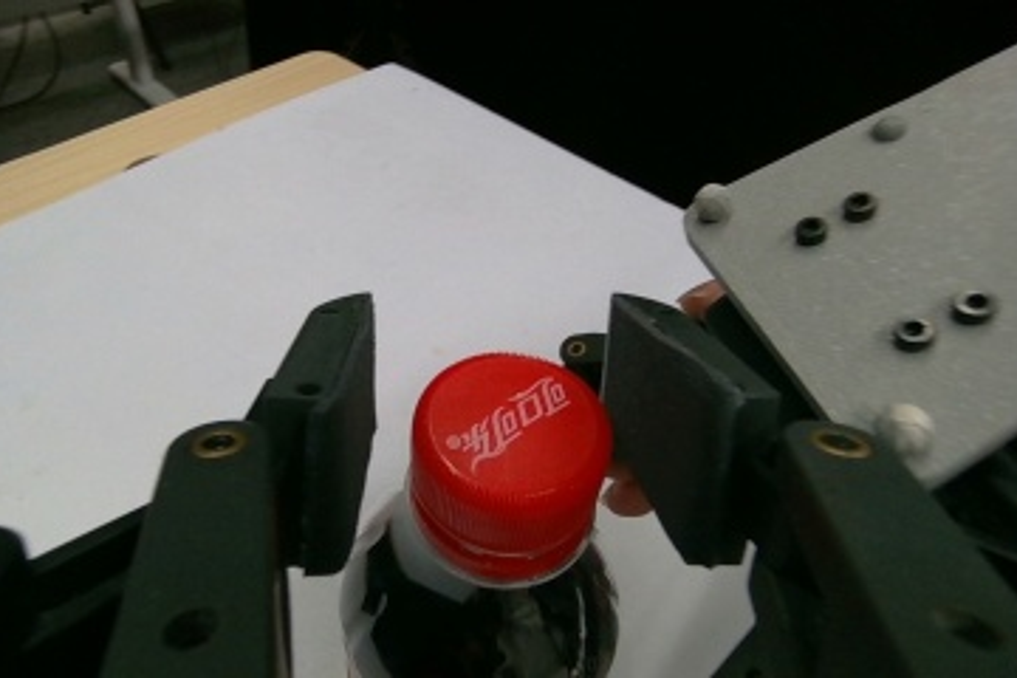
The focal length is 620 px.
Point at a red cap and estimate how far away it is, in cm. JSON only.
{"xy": [509, 427], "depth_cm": 10.2}
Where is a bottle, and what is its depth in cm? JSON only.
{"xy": [425, 603], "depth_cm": 11.7}
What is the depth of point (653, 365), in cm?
9.2
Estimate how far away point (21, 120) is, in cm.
151.6
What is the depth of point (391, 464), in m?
0.31
